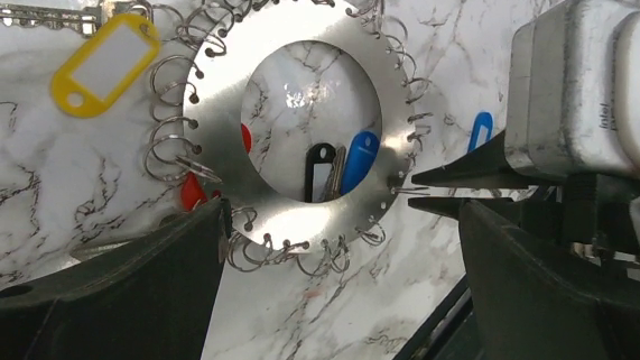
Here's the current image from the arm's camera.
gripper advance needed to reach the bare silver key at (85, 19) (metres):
0.070
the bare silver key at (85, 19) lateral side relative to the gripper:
left
